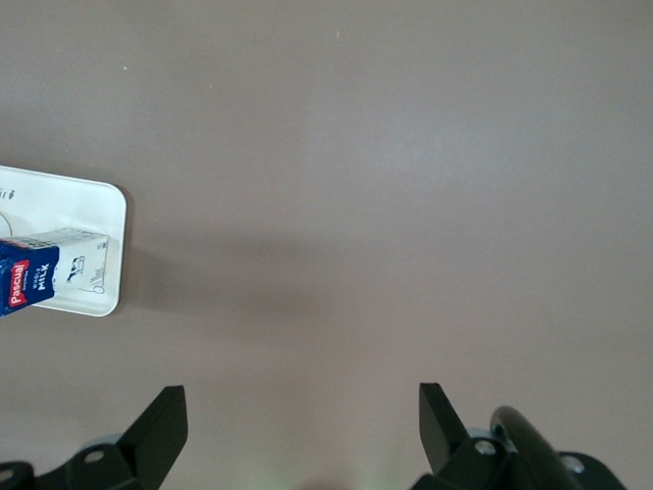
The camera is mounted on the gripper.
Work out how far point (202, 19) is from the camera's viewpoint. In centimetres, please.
Roughly 58.3 cm from the viewpoint.
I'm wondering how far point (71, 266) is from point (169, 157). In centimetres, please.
Just about 21.4 cm.
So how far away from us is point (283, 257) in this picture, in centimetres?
62.8 cm.
